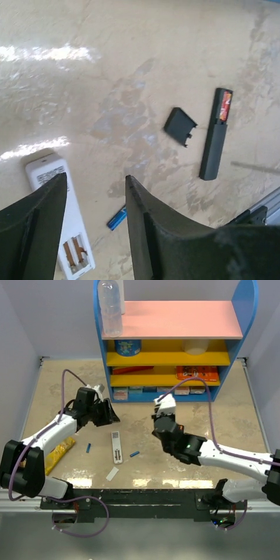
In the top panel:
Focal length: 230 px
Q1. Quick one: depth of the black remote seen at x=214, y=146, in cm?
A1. It's roughly 36.5 centimetres from the lens.

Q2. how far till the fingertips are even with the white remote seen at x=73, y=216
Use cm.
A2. Roughly 1.8 centimetres.

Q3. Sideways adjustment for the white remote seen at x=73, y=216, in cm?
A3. Close to 2.7 centimetres to the left.

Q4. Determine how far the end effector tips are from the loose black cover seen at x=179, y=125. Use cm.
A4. I estimate 20.2 centimetres.

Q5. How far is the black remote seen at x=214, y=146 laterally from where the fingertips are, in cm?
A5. Roughly 18.1 centimetres to the right for the black remote seen at x=214, y=146.

